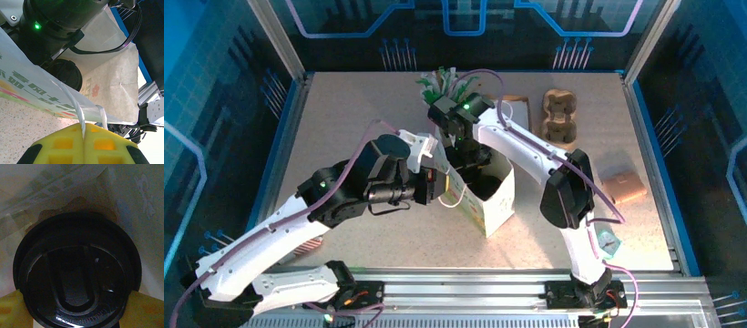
Estimate the real-world distance between the surface at (x=65, y=218) and the black lid @ (x=77, y=266). Reply in plain English. Answer: It comes to 27 mm.
What's the camera's distance to the black lid @ (x=77, y=266)? Reply in plain English. Answer: Roughly 69 mm from the viewpoint.
What distance is the surface at (x=6, y=314) from the camera at? Reply in plain English. Answer: Roughly 60 mm from the viewpoint.
please estimate depth for the surface at (x=75, y=242)
Reply in plain English. Answer: Roughly 65 mm from the viewpoint.
How far is the surface at (x=113, y=243) from me, looking through this camera? Reply in plain English. Answer: Around 69 mm.
